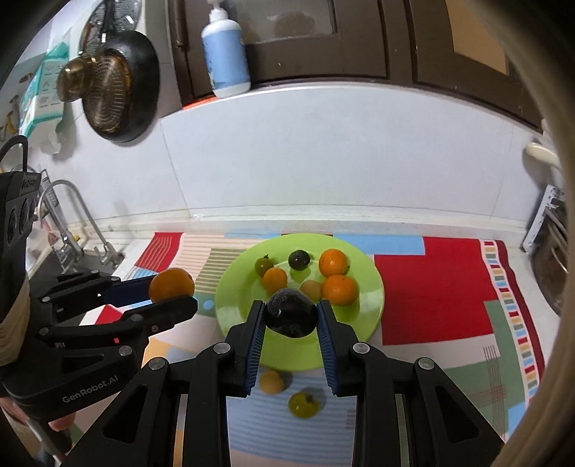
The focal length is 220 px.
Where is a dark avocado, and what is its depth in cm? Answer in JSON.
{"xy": [292, 312], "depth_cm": 10.3}
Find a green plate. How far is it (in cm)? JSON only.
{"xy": [370, 305], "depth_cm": 24.4}
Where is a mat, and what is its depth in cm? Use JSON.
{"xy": [431, 298], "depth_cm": 25.2}
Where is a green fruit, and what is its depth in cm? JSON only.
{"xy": [304, 405], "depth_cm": 16.3}
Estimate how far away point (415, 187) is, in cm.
29.3
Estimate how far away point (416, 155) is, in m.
0.260
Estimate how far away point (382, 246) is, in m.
0.330
